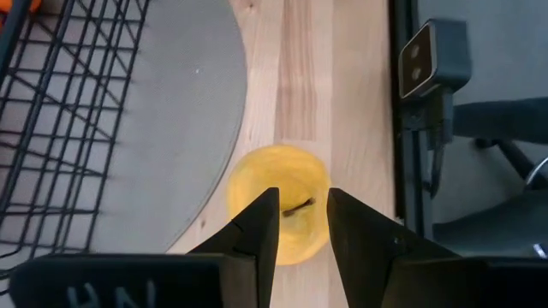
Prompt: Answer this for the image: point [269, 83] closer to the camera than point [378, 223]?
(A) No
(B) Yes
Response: (A) No

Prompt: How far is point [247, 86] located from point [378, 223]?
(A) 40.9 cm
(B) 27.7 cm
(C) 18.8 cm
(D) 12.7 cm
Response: (C) 18.8 cm

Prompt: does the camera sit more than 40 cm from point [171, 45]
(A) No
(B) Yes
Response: (A) No

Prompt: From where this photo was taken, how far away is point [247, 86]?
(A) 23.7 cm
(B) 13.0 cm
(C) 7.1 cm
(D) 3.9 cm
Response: (A) 23.7 cm

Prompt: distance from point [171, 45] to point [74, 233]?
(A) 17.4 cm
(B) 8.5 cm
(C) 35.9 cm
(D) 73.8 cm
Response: (A) 17.4 cm

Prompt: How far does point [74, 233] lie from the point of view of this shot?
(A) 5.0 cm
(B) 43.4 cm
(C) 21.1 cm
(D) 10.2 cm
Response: (C) 21.1 cm

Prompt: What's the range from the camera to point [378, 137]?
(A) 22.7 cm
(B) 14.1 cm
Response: (A) 22.7 cm

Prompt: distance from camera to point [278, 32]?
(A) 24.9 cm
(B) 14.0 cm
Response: (A) 24.9 cm

